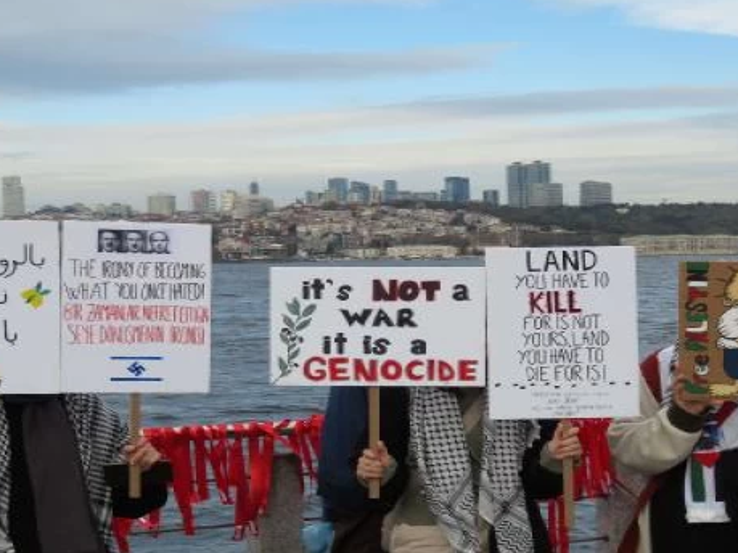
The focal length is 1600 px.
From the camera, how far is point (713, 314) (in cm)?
557

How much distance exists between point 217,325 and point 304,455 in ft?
219

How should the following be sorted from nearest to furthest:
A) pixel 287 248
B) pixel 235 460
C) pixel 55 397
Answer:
pixel 55 397 → pixel 235 460 → pixel 287 248

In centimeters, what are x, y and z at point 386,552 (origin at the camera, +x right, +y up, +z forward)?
(7, -114, 662)

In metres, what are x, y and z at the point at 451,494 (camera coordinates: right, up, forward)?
(0.29, -0.76, 5.59)

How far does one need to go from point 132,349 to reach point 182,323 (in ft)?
0.66

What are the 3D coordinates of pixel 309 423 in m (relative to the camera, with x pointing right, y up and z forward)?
(-0.31, -0.75, 8.19)

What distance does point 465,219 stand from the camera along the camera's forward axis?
35.1 metres

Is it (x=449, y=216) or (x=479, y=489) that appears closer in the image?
(x=479, y=489)

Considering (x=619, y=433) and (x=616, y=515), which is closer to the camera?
(x=619, y=433)

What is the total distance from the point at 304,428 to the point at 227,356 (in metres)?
48.6

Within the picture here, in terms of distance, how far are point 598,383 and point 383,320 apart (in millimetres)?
808

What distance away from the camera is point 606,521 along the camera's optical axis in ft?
28.5

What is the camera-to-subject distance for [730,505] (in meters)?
5.61

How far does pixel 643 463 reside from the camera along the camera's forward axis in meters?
5.60

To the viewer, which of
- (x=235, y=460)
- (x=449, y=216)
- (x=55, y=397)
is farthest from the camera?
(x=449, y=216)

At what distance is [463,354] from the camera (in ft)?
18.8

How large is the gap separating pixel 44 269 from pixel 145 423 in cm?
2843

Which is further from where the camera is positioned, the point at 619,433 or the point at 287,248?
the point at 287,248

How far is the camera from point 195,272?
5738 mm

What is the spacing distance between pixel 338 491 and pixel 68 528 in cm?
106

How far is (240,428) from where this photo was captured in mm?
8084

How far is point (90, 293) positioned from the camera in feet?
18.5
